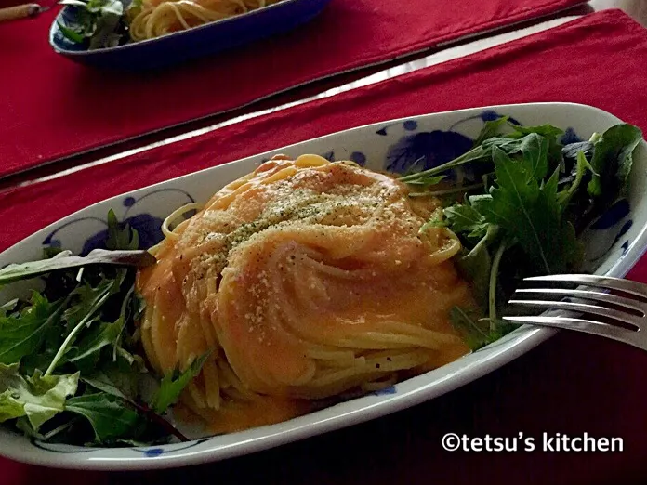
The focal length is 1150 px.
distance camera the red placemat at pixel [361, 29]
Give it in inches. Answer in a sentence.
The distance from the camera to the red placemat at pixel [361, 29] is 27.7 inches.
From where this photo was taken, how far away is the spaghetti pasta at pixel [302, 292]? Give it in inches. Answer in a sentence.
The spaghetti pasta at pixel [302, 292] appears at a camera distance of 19.4 inches.
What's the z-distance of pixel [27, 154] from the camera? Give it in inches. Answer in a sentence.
Pixel [27, 154] sits 26.4 inches from the camera.
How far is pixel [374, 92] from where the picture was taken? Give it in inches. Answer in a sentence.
From where the picture was taken, pixel [374, 92] is about 25.8 inches away.
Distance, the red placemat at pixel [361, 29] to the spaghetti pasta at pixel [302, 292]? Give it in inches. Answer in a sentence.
In the real scene, the red placemat at pixel [361, 29] and the spaghetti pasta at pixel [302, 292] are separated by 10.1 inches, point to point.
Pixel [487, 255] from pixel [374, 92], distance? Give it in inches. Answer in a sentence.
As the crow flies, pixel [487, 255] to pixel [374, 92] is 7.2 inches.
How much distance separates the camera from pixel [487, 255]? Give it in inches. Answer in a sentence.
The depth of pixel [487, 255] is 19.4 inches.
